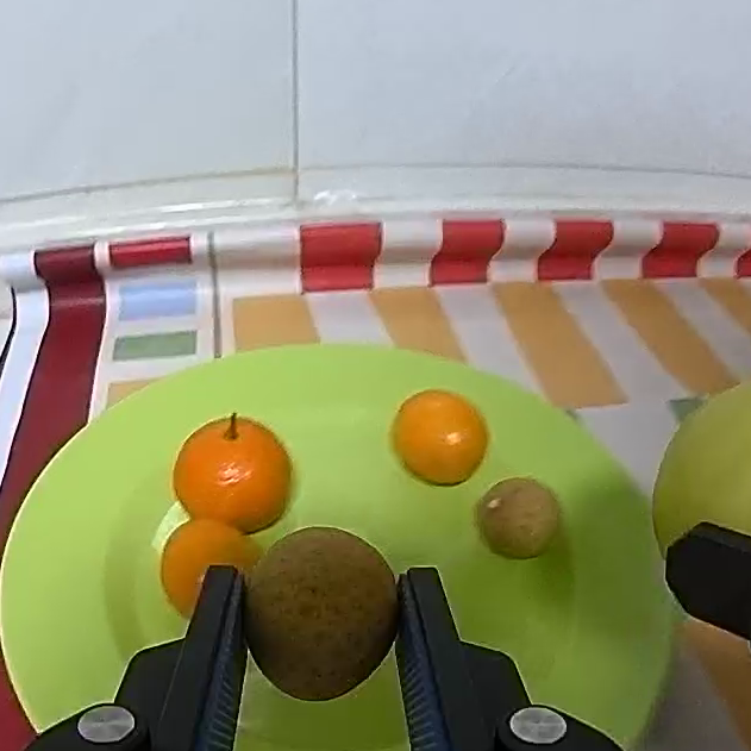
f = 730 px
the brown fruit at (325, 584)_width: 2 cm.
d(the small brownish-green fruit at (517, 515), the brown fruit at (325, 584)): 14 cm.
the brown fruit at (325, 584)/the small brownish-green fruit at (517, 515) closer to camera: The brown fruit.
